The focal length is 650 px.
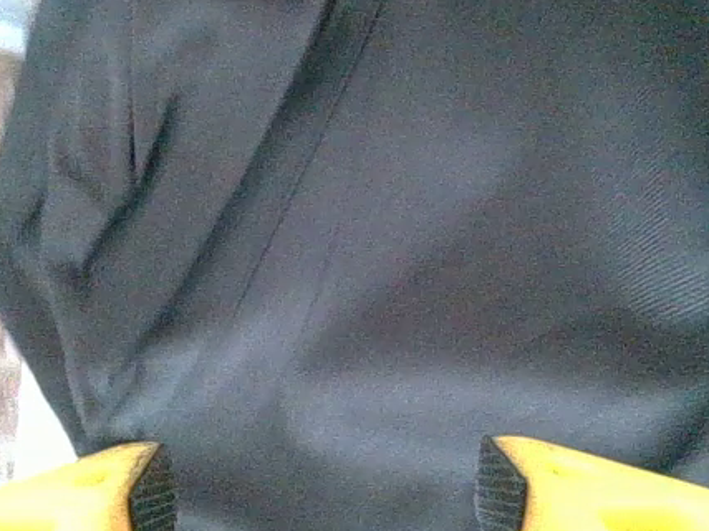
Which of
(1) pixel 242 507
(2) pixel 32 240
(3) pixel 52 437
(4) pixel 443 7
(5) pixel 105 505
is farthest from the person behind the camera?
(3) pixel 52 437

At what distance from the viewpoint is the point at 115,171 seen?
307 millimetres

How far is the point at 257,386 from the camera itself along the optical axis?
257 millimetres

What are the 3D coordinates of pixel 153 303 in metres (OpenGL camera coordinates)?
(-0.088, -0.017, -0.279)

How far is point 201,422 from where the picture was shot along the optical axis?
270 millimetres

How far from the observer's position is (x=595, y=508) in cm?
7.3

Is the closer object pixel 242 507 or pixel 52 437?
pixel 242 507

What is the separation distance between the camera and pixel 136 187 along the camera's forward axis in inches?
11.81

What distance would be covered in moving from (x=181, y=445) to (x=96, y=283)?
0.09 m

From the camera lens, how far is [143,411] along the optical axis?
28.5cm

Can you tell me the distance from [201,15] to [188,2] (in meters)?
0.01

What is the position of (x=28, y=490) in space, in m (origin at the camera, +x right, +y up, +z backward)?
(-0.038, -0.026, -0.074)

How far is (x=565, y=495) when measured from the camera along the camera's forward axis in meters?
0.07

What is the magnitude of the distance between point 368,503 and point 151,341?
0.395 feet

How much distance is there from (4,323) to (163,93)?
0.17 m

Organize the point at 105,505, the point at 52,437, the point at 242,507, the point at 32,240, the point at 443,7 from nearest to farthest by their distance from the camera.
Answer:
the point at 105,505 → the point at 443,7 → the point at 242,507 → the point at 32,240 → the point at 52,437

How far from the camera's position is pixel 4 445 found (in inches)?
25.12

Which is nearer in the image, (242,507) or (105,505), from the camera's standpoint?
(105,505)

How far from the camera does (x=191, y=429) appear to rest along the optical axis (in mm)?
272

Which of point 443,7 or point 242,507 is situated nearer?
point 443,7

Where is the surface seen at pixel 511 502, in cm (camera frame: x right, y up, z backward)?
(2.0, -3.0, -8.4)

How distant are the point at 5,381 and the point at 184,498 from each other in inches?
18.59

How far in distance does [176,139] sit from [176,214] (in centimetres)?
3.4
